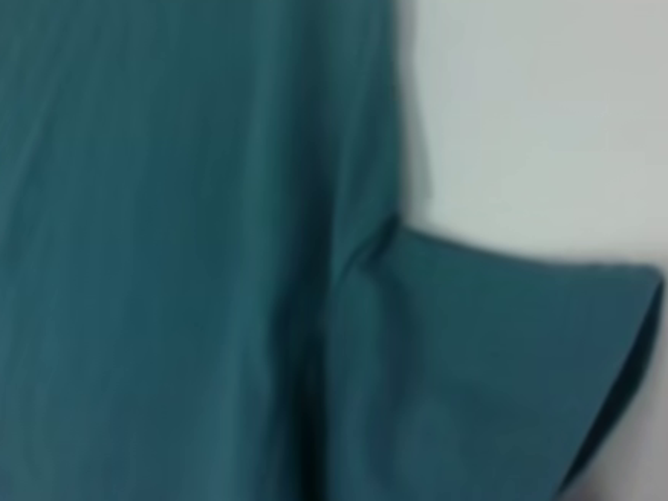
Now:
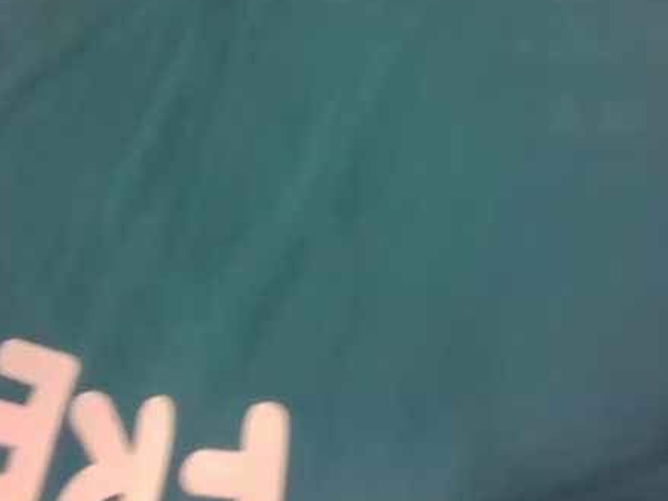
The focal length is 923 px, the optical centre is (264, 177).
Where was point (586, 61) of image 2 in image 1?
[149, 87]
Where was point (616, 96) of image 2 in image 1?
[168, 104]
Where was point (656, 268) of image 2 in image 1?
[197, 217]
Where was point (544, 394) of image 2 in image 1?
[134, 342]
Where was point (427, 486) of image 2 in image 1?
[64, 445]
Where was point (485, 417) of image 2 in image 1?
[98, 376]
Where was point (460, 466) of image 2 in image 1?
[84, 420]
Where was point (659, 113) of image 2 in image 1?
[195, 105]
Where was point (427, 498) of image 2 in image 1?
[64, 455]
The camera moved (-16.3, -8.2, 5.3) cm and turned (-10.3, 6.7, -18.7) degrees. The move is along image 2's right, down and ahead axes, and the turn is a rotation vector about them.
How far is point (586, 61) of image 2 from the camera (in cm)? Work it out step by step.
In image 1: (149, 87)
Lens distortion: small
With the camera's turn undone = (149, 87) rotated by (10.3, -6.7, 18.7) degrees = (98, -139)
Shift in x = 98 − 586 = -488 px
Pixels from centre = 98 − 264 = -166 px
Depth = (focal length × move right − pixels from centre × move ahead) / shift = (923 × (-16.3) − (-166) × 5.3) / (-488) = (-15044.9 − (-879.8)) / (-488) = -14165.1 / (-488) = 29.0 cm
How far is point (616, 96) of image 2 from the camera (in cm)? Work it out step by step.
In image 1: (168, 104)
Lens distortion: small
With the camera's turn undone = (168, 104) rotated by (10.3, -6.7, 18.7) degrees = (112, -114)
Shift in x = 112 − 616 = -504 px
Pixels from centre = 112 − 264 = -152 px
Depth = (focal length × move right − pixels from centre × move ahead) / shift = (923 × (-16.3) − (-152) × 5.3) / (-504) = (-15044.9 − (-805.6)) / (-504) = -14239.3 / (-504) = 28.3 cm
